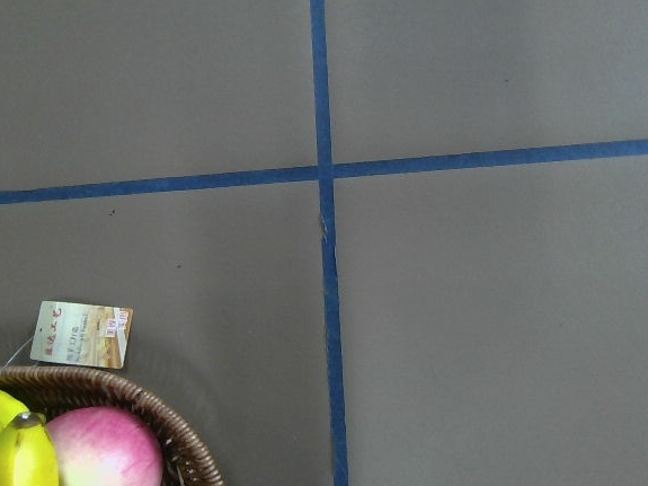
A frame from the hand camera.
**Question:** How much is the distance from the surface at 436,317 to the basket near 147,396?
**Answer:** The actual distance between the surface at 436,317 and the basket near 147,396 is close to 7.6 in.

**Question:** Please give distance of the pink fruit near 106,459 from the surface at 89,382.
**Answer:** As the crow flies, the pink fruit near 106,459 to the surface at 89,382 is 2.1 in.

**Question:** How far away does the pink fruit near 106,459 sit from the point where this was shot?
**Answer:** From where the picture was taken, the pink fruit near 106,459 is about 12.0 in away.

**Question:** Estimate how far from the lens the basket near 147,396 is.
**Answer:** The distance between the lens and the basket near 147,396 is 13.0 in.

